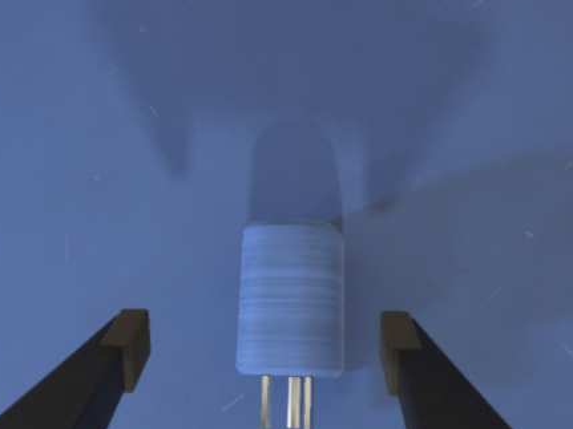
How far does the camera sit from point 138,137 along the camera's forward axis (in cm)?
24.9

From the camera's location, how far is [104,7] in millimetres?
268

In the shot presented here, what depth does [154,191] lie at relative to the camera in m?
0.24

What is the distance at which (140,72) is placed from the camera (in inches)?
10.10

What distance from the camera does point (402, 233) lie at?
0.22 meters

